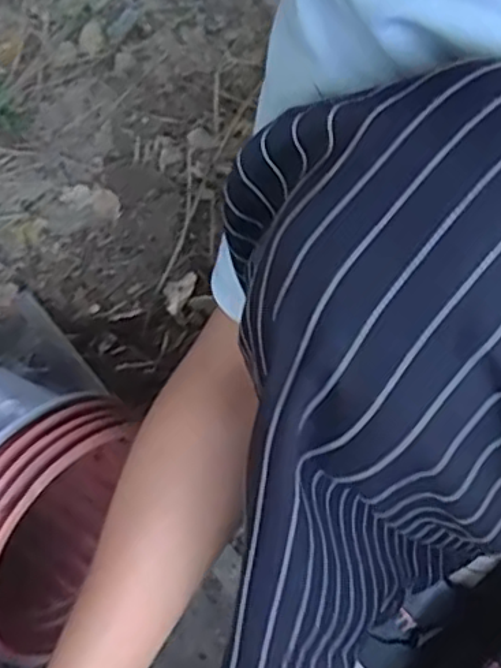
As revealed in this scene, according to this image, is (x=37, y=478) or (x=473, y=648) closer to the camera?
(x=37, y=478)

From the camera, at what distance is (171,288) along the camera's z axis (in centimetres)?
79.3

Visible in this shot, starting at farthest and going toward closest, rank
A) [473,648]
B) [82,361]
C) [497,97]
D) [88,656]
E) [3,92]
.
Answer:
[3,92], [82,361], [473,648], [88,656], [497,97]

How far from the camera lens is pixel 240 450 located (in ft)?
1.284

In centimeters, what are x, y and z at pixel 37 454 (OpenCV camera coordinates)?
(-13.1, 7.4, 47.3)

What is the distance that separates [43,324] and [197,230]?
0.662 ft

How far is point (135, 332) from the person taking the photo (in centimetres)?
75.6

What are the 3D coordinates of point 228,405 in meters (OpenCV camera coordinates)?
(-0.011, 0.036, 0.392)

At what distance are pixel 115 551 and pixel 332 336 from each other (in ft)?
0.709

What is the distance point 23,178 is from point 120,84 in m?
0.209

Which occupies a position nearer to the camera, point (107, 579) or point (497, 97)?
point (497, 97)

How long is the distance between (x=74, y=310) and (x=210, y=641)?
1.176 feet

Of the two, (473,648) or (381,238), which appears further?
(473,648)

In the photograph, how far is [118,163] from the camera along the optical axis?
0.900 m

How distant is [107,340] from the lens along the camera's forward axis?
0.750 m

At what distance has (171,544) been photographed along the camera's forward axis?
0.377 metres

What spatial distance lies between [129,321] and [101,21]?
0.510 metres

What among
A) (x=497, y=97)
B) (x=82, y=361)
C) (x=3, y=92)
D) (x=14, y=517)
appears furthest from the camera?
(x=3, y=92)

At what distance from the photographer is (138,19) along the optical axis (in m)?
1.042

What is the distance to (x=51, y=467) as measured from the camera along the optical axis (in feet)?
1.531

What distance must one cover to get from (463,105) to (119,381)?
0.557m

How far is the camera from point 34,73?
38.65 inches

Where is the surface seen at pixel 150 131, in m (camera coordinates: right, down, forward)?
(-0.123, -0.250, 0.943)
